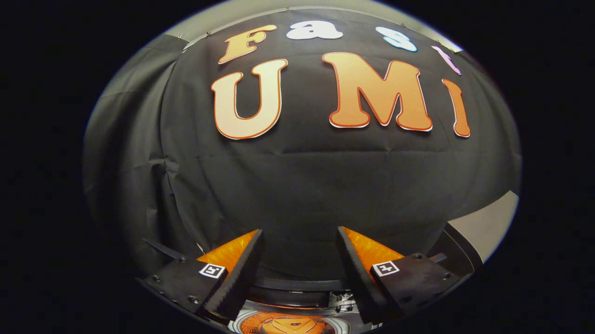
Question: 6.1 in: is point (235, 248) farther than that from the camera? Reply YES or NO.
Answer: NO

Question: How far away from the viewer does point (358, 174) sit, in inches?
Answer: Measured from the camera, point (358, 174) is 17.7 in away.

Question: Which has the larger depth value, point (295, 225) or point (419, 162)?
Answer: Of point (295, 225) and point (419, 162), the one farther from the camera is point (295, 225).

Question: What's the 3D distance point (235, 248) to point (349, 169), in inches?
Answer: Between point (235, 248) and point (349, 169), the distance is 16.1 in.

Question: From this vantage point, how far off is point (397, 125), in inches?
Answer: Judging by eye, point (397, 125) is 15.4 in from the camera.

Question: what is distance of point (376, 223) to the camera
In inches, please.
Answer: The estimated depth of point (376, 223) from the camera is 18.7 in.

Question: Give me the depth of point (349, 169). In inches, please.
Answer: Looking through the camera, point (349, 169) is about 17.8 in away.

